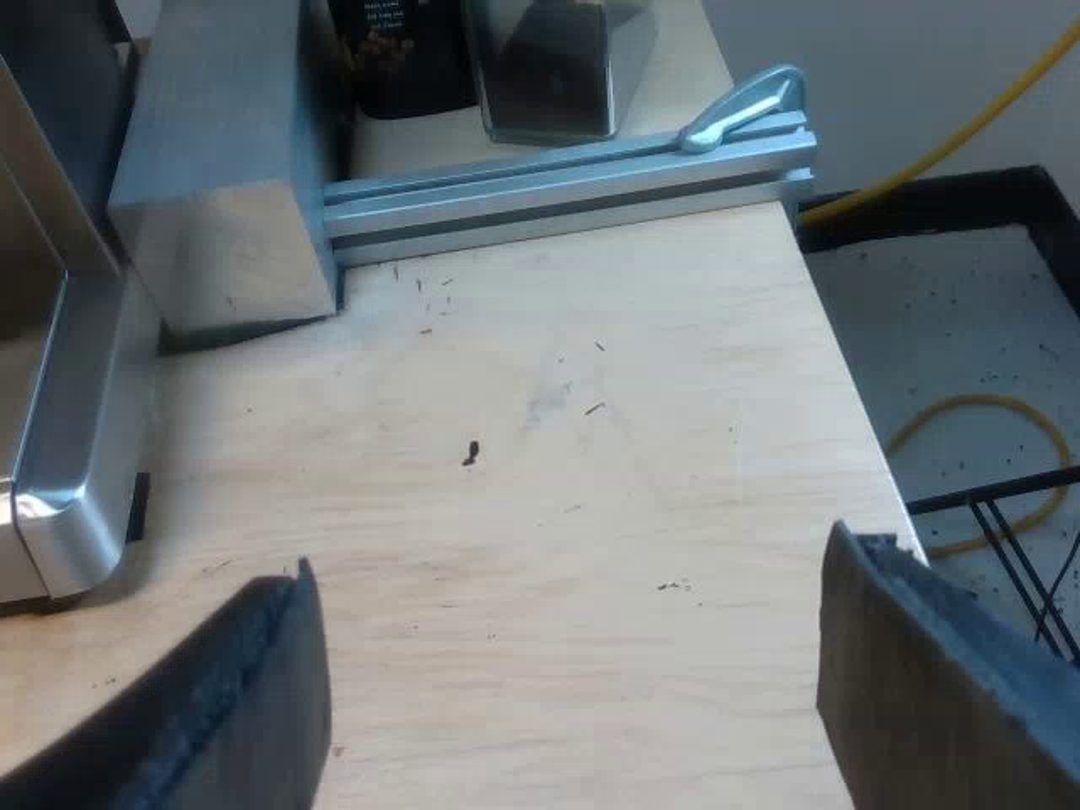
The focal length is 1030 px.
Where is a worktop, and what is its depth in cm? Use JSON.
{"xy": [557, 439], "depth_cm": 43.6}
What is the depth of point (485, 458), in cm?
43.4
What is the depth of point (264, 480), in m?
0.441
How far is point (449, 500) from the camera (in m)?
0.422
